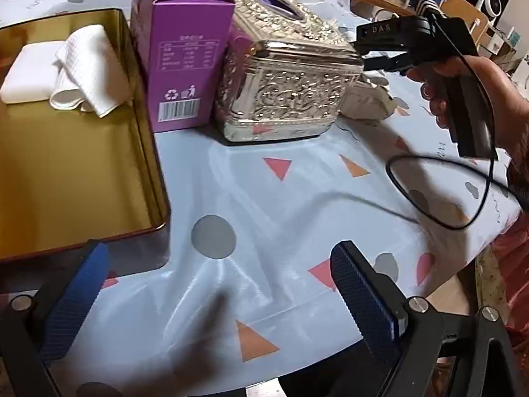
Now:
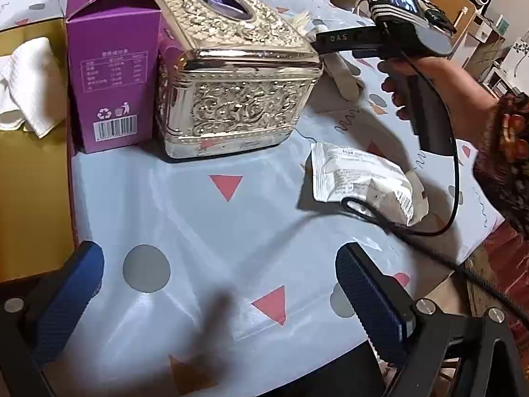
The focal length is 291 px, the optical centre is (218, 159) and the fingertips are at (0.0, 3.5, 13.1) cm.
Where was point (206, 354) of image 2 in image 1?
[269, 319]
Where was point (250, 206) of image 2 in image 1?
[301, 187]
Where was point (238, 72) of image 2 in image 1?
[298, 64]
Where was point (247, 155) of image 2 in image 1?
[294, 143]
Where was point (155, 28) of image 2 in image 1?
[228, 19]
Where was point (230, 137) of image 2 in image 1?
[283, 123]
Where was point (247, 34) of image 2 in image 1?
[305, 32]
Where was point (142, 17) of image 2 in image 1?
[219, 8]
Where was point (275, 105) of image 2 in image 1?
[323, 97]
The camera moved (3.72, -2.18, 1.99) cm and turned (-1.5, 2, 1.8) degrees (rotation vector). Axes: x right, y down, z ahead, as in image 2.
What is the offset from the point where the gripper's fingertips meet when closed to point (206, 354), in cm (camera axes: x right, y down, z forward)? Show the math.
Same point in image 1: (269, 319)
Lens distortion: too large to triangulate
Estimated depth ≈ 14.8 cm
Right of the camera ≈ -0.7 cm
Down from the camera ≈ 11.8 cm
From the fingertips = (right, down, depth) - fingertips = (-0.7, 11.8, 14.8) - (0.0, 3.5, 13.1) = (-0.7, 8.3, 1.7) cm
Between the fingers? no
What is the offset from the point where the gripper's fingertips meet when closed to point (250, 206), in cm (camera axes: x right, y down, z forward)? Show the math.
Same point in image 1: (301, 187)
Lens distortion: small
With the camera's turn undone = (301, 187) rotated by (1.5, -2, -1.8) degrees = (291, 177)
Disparity in x = 291 - 250 = 41 px
Pixels from centre = 291 - 218 = 73 px
Depth = (focal length * move right - pixels from centre * move ahead) / disparity = (291 * 3.72 - 73 * 1.99) / 41 = (1082.52 - 145.27) / 41 = 937.25 / 41 = 22.9 cm
Right of the camera = (x - centre x) * depth / focal length = (250 - 218) * 22.9 / 291 = 2.5 cm
Down from the camera = (y - centre y) * depth / focal length = (206 - 159) * 22.9 / 291 = 3.7 cm
From the fingertips = (right, down, depth) - fingertips = (2.5, 3.7, 22.9) - (0.0, 3.5, 13.1) = (2.5, 0.2, 9.8) cm
Between the fingers? no
